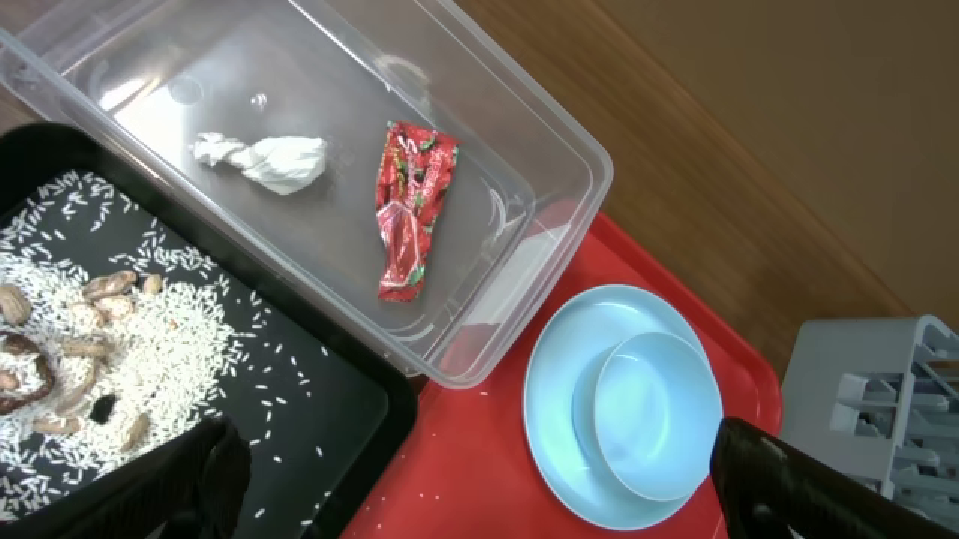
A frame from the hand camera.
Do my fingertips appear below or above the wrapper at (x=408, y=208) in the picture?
below
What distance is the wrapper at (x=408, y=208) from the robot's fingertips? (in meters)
about 0.269 m
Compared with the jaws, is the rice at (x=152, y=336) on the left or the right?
left
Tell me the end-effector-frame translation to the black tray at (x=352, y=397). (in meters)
left: 0.084 m; down: 0.145 m; forward: 0.180 m
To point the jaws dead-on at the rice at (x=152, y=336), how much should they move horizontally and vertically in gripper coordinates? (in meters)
left: 0.193 m; down: 0.088 m
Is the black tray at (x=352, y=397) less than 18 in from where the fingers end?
yep
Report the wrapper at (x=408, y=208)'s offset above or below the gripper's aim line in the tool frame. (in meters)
down: 0.041 m
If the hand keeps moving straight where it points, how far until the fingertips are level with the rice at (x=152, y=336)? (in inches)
about 6.6 in
